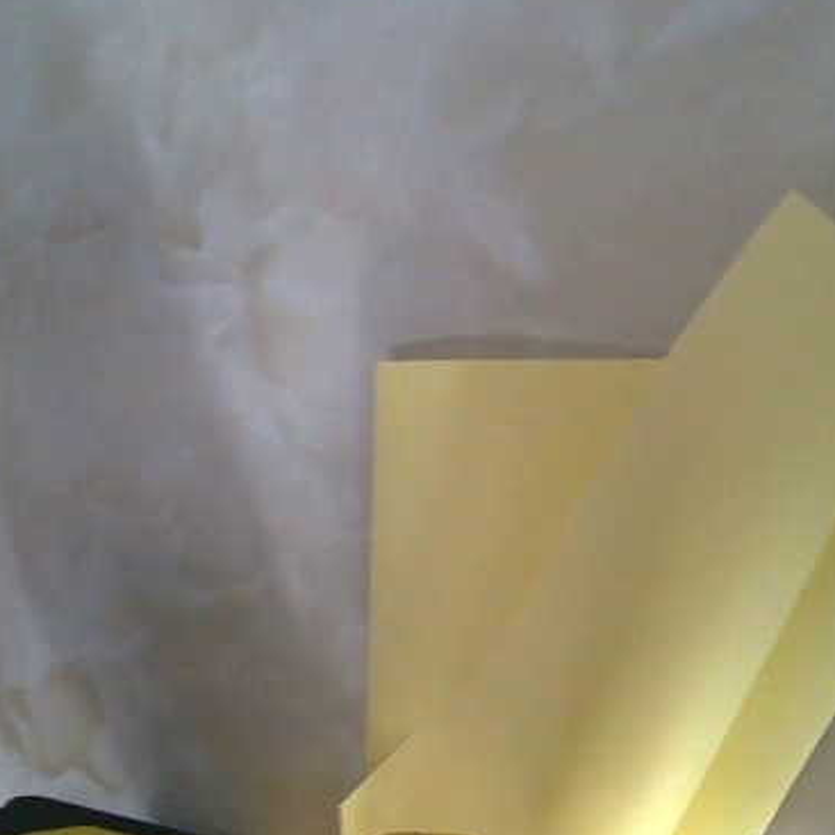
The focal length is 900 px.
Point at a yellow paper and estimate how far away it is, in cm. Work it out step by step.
Pixel: (567, 756)
Edges: (572, 519), (766, 658)
Size in pixels = sqrt((766 - 572)^2 + (658 - 519)^2) = 239 px
Physical size: about 2.8 cm
Depth = focal length * physical size / size in pixels = 900 * 2.8 / 239 = 10.5 cm
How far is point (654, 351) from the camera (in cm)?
10.7
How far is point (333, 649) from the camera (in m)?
0.14
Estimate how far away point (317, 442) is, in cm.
14.3
